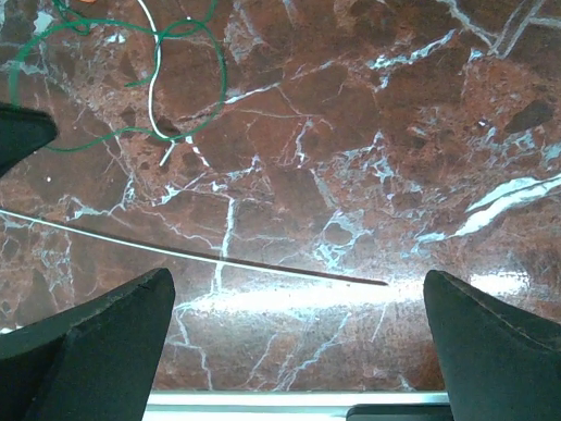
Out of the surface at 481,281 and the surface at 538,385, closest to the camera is the surface at 538,385.
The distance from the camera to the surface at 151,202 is 347 millimetres.
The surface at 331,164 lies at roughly 296 millimetres from the camera.
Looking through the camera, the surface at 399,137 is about 278 millimetres away.
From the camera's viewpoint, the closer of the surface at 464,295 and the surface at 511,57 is the surface at 464,295.
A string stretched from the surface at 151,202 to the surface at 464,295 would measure 283 millimetres.
